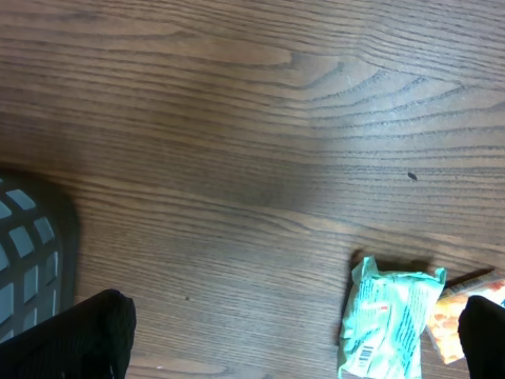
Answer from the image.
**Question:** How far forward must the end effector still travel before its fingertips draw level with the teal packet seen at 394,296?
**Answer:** Approx. 134 mm.

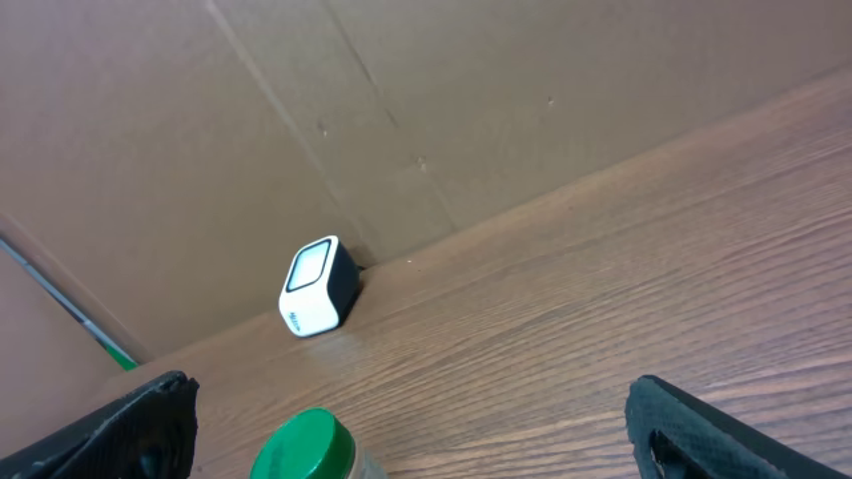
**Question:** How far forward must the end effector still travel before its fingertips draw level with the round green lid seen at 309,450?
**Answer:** Approx. 118 mm.

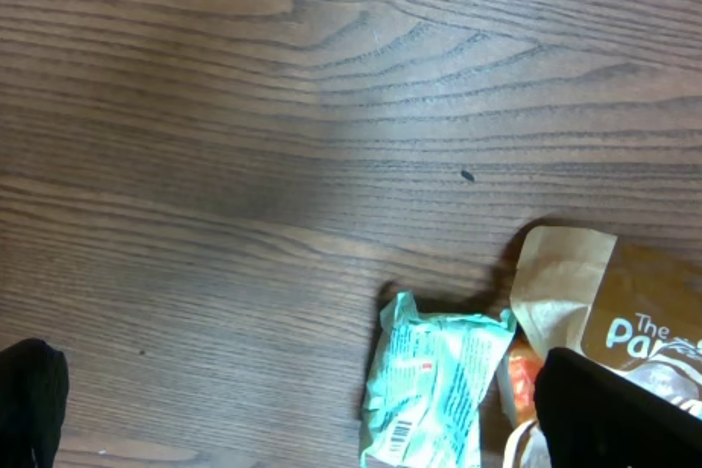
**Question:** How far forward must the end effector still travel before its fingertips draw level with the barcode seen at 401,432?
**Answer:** Approx. 126 mm.

